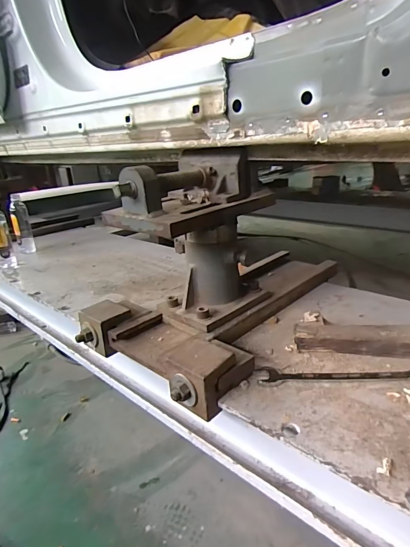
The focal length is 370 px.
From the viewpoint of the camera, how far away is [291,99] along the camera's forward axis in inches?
19.11

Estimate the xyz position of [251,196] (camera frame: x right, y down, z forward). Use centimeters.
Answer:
(8.3, -13.8, 66.3)

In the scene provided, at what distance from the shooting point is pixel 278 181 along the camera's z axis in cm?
272.3

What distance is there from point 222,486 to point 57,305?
26.17 inches

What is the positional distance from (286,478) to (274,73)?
56.5 centimetres

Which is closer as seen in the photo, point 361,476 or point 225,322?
point 361,476

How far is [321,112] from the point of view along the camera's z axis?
462 mm

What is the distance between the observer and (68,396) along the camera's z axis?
151.7 cm

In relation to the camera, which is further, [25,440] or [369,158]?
[25,440]

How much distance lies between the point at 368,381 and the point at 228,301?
0.956ft

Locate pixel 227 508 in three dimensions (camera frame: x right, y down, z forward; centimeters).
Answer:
(5.9, 61.5, 96.6)

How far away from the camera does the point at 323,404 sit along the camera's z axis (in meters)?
0.514

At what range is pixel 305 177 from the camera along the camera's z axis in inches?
105.67

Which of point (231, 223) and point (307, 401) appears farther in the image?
point (231, 223)

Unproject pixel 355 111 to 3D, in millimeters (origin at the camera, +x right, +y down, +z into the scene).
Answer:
(176, -190, 433)

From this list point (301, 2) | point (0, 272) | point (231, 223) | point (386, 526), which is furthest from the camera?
point (0, 272)

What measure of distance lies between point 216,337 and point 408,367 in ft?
0.999

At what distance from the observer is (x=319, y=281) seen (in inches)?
35.49

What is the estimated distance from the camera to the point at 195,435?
2.032ft

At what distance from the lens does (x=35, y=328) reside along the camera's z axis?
111.1cm

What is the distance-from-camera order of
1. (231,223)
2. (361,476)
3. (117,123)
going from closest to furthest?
(361,476), (231,223), (117,123)

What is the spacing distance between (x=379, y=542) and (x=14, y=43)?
130.4 centimetres

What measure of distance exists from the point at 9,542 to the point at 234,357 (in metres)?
0.873
